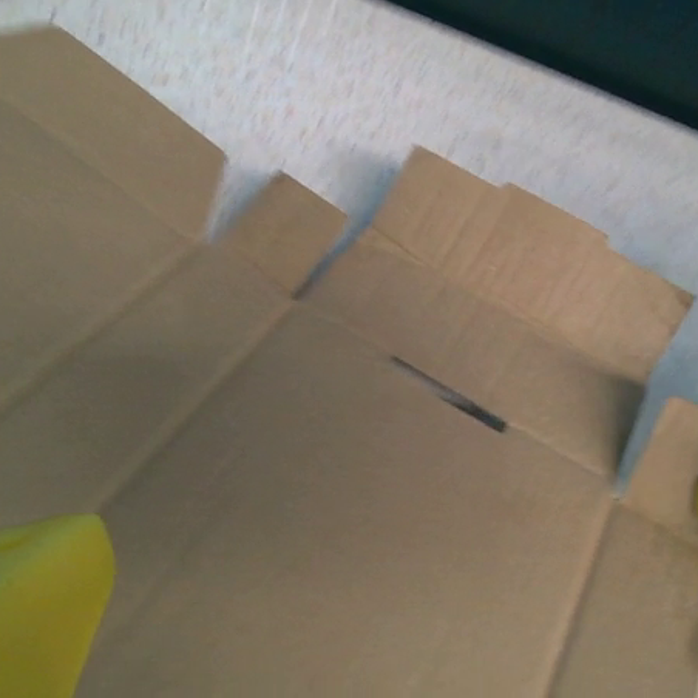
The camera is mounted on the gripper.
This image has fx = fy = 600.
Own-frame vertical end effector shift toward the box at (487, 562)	down
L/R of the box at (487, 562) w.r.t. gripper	right
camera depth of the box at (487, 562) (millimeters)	231
